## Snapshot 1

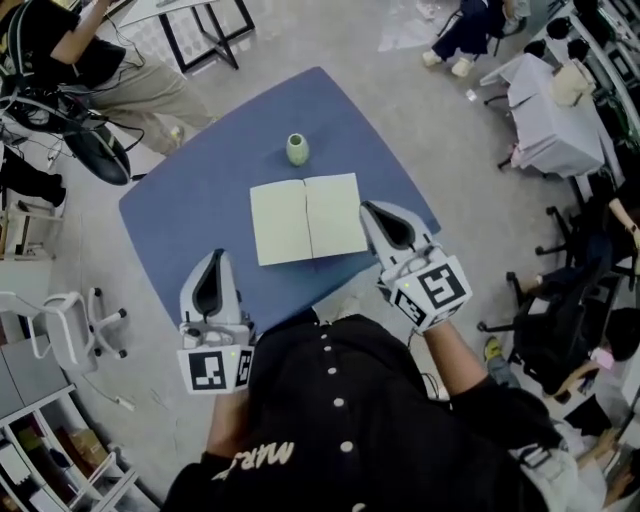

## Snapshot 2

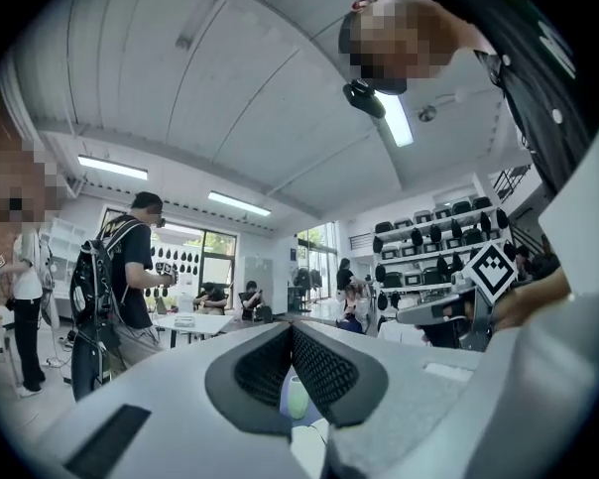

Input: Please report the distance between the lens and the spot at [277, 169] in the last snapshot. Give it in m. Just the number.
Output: 2.28
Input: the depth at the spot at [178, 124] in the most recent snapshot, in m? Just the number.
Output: 1.25
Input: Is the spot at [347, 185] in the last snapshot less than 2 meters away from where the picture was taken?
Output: no
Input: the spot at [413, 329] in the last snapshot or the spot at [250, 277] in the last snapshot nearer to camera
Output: spot at [413, 329] in the last snapshot
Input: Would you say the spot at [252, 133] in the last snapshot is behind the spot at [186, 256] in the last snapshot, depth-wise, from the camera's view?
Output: no
